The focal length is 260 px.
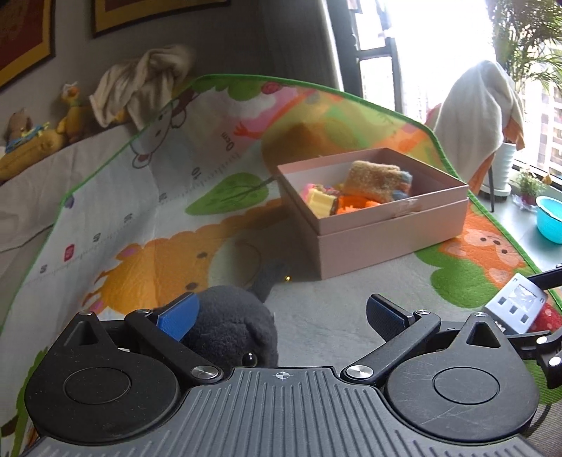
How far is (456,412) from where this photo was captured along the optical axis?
0.127 feet

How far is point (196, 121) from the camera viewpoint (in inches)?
22.09

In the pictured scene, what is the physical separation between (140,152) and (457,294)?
0.746m

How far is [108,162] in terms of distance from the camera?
0.631 meters

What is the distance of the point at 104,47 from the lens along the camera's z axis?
30.11 inches

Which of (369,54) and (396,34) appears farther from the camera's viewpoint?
(369,54)

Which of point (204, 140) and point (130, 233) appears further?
point (204, 140)

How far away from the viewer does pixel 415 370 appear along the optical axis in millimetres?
57

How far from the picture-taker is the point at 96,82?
2.655 ft

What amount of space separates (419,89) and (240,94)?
2.508 m

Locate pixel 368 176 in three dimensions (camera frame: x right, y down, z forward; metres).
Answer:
(0.114, -0.074, 0.331)

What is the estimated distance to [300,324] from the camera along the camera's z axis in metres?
0.212

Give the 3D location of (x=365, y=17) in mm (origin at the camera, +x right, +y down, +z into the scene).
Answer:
(920, -2396, 2087)

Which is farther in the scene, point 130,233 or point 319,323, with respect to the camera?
point 130,233

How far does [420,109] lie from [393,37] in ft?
2.769

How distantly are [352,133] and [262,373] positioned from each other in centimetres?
47.6

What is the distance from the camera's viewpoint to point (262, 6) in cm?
80.9
